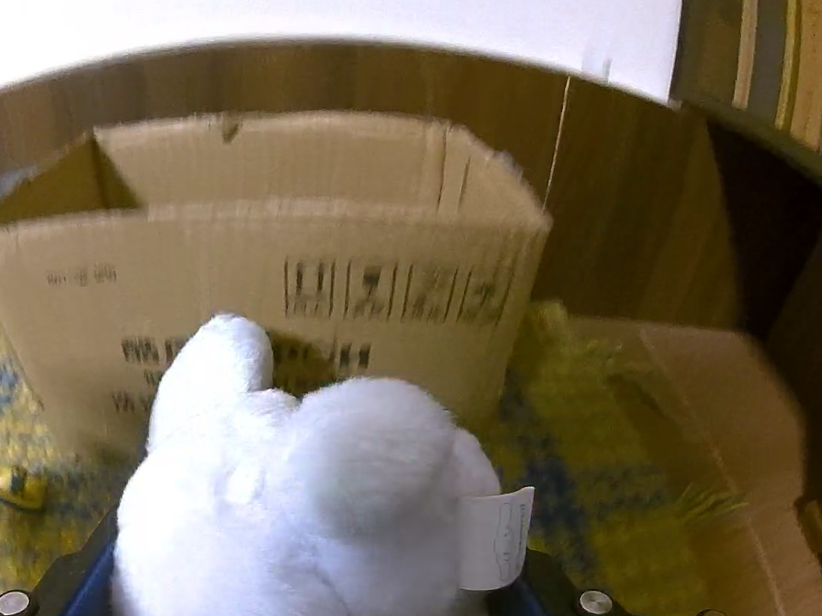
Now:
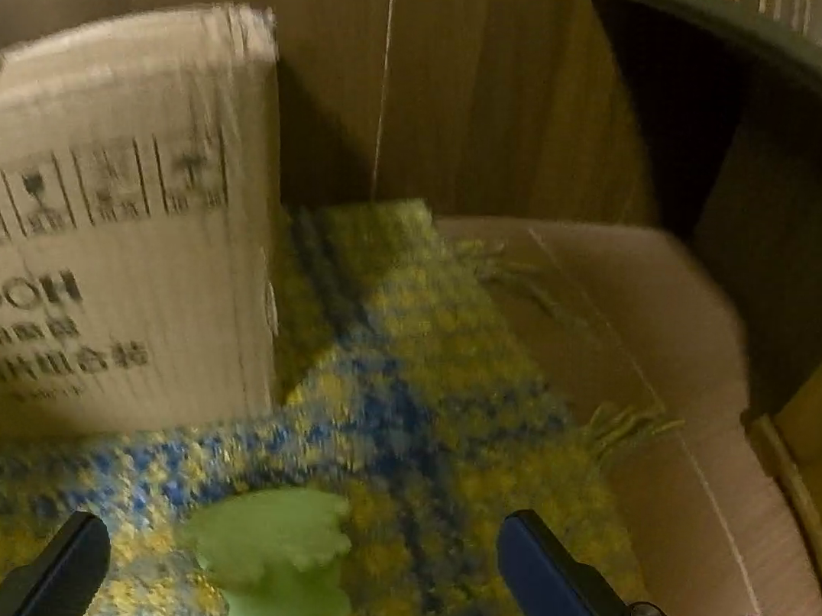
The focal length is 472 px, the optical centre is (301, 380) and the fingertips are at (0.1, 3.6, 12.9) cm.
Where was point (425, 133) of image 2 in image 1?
[571, 244]
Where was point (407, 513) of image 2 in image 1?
[556, 555]
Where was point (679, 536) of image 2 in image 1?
[740, 594]
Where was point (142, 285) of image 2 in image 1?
[418, 366]
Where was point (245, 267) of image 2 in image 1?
[491, 365]
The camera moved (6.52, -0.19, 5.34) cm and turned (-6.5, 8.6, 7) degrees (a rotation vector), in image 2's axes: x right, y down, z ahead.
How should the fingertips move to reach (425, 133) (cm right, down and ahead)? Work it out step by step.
In image 1: (571, 244)
Lens distortion: too large to triangulate
Depth by eye ≈ 28.2 cm
Right of the camera ≈ 8.4 cm
Down from the camera ≈ -16.8 cm
From the fingertips = (right, down, depth) - fingertips = (8.4, -16.8, 28.2) - (0.1, 3.6, 12.9) = (8.3, -20.4, 15.3) cm
Would closing now pinch that exact spot? no
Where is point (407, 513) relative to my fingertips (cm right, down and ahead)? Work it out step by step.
In image 1: (556, 555)
Lens distortion: too large to triangulate
Depth by eye ≈ 17.6 cm
Right of the camera ≈ 4.1 cm
Down from the camera ≈ 5.2 cm
From the fingertips = (right, down, depth) - fingertips = (4.1, 5.2, 17.6) - (0.1, 3.6, 12.9) = (4.0, 1.6, 4.7) cm
Would closing now pinch that exact spot? no
